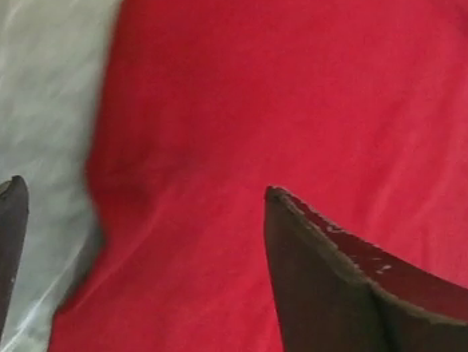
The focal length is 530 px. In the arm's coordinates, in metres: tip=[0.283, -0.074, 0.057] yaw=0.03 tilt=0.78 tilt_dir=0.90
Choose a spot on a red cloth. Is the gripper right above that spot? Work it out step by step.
Red cloth: pixel (314, 12)
Going straight down, the gripper lands at: (84, 151)
Gap right in the image ≈ 0.099 m
Gap up in the image ≈ 0.044 m
Image right, in the arm's axes = (cos(yaw), sin(yaw)) = (cos(0.03), sin(0.03)) = (1.000, 0.030)
Image up, in the arm's axes = (-sin(yaw), cos(yaw)) = (-0.030, 1.000)
Move = gap right × image right + gap up × image up = 0.099 × (1.000, 0.030) + 0.044 × (-0.030, 1.000) = (0.098, 0.047) m
New position = tip + move = (0.283, -0.074) + (0.098, 0.047) = (0.381, -0.027) m
Distance to move = √(0.098² + 0.047²) = 0.109 m
Lined up (within 0.02 m)? 0.109 ≥ 0.02, so no
